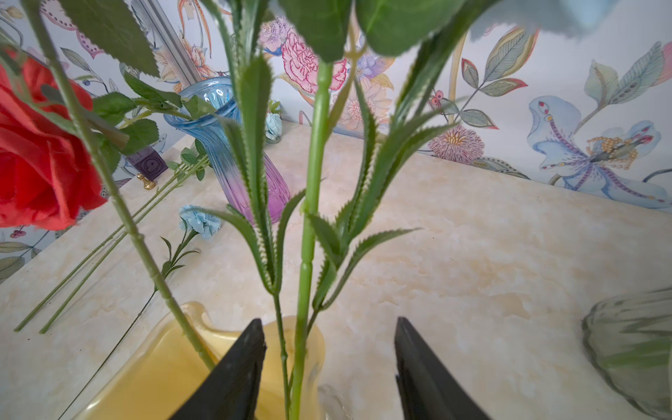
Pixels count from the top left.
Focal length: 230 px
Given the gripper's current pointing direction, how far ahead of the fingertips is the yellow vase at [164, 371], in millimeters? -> 10 mm.
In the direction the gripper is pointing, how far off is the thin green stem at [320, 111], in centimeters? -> 2.0 cm.
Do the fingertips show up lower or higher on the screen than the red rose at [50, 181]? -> Lower.
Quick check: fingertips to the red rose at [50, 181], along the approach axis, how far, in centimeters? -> 4.2 cm.
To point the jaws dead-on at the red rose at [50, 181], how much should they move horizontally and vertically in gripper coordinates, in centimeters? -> Left 13.7 cm / up 4.5 cm.
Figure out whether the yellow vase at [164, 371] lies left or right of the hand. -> Left.
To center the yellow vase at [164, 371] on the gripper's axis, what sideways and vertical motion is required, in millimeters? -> Left 86 mm / down 41 mm.
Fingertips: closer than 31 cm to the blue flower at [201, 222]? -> No.
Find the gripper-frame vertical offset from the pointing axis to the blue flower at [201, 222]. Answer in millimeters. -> Down 131 mm.
